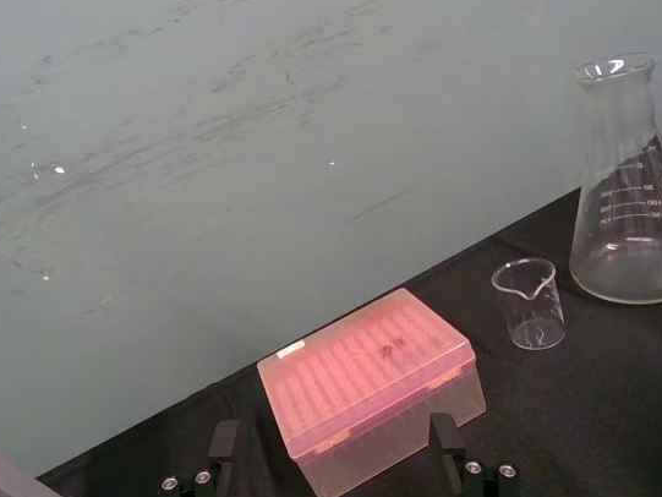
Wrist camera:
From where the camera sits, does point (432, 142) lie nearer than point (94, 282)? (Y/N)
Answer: N
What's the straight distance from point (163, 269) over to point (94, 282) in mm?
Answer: 81
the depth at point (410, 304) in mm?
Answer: 324
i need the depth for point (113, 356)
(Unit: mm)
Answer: 615
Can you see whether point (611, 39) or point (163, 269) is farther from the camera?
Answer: point (611, 39)
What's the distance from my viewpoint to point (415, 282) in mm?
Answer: 446
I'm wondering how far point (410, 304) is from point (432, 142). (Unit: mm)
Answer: 409
